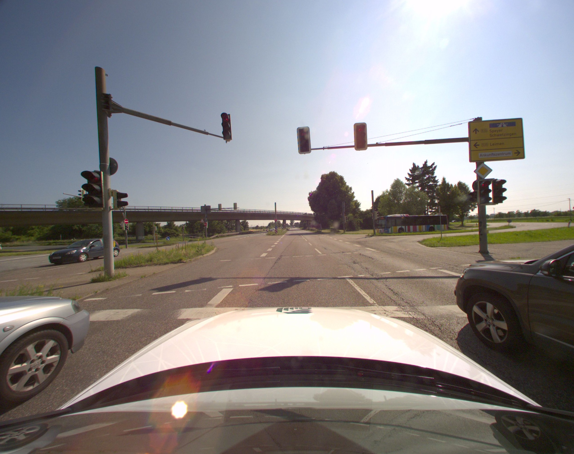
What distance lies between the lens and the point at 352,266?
8.12 metres

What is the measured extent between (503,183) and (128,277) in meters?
16.1

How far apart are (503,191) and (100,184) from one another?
53.3 feet

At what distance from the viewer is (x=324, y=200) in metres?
51.6

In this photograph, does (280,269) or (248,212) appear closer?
(280,269)

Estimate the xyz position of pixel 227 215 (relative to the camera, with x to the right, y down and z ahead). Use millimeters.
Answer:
(-19961, -3030, 67221)

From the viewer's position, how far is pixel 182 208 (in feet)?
175

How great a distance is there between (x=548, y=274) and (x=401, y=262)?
688 centimetres

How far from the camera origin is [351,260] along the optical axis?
31.1 ft

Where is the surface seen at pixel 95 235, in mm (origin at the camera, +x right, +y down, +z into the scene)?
(-65601, 3207, 71921)

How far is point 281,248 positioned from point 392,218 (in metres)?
23.7

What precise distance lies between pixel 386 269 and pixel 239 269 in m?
5.32

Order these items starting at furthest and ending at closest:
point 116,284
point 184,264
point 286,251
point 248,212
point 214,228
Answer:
1. point 214,228
2. point 248,212
3. point 286,251
4. point 184,264
5. point 116,284

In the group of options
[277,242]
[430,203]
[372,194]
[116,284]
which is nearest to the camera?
[116,284]

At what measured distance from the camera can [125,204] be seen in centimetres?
711

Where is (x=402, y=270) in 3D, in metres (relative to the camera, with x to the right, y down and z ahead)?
(3.73, 1.47, 7.18)

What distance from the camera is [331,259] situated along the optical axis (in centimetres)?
1002

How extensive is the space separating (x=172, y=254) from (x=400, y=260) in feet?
35.2

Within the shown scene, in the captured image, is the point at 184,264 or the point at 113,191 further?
the point at 184,264

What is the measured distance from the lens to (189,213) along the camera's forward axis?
54076mm

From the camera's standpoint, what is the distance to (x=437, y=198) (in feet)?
173

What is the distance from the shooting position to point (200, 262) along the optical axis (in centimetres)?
985

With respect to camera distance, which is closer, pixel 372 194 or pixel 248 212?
pixel 372 194
